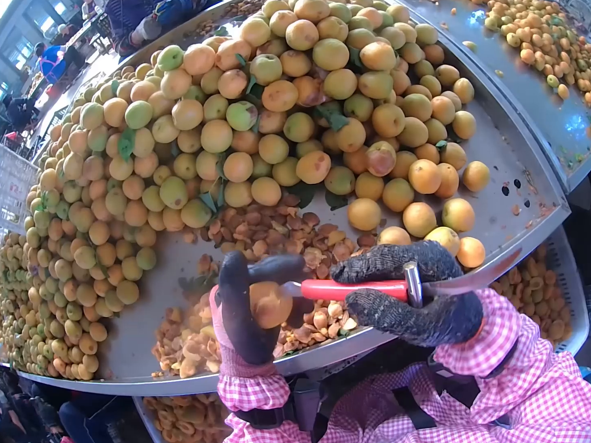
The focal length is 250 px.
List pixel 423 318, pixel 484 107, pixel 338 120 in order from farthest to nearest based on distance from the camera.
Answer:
pixel 484 107
pixel 338 120
pixel 423 318

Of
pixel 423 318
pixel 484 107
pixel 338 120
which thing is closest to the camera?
pixel 423 318

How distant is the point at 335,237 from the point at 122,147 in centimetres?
37.5

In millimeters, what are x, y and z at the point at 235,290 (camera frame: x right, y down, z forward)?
(-52, 59, 205)

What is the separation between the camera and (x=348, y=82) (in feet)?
1.028

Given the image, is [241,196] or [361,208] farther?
[241,196]

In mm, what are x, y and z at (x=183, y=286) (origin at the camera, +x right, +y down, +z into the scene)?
(-197, 114, 397)

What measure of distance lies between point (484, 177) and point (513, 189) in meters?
0.099

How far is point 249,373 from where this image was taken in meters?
0.216

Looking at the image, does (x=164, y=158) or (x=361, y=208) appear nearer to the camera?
(x=361, y=208)

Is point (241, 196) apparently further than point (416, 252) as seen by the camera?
Yes

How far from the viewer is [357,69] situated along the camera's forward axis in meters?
0.320

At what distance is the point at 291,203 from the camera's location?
391mm

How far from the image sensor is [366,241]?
0.355m

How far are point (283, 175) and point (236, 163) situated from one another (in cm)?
7.5

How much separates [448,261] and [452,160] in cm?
26.9

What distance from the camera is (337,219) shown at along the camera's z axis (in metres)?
0.379

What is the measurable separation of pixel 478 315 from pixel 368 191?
23.9cm

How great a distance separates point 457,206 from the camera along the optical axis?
0.983 ft

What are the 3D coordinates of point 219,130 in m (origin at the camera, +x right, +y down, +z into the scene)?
(-0.113, -0.131, 0.335)

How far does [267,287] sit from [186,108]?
0.286 metres

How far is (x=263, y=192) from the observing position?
378 mm

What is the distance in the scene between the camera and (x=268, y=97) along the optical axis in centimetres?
31.7
